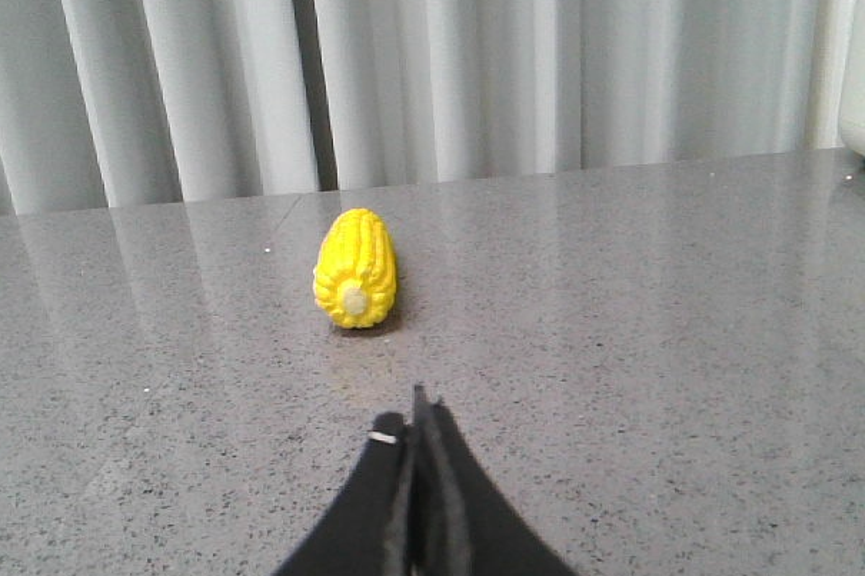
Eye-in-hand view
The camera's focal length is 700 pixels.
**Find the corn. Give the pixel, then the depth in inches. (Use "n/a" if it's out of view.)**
358,267, 16.0 inches

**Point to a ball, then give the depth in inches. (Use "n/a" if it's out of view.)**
n/a

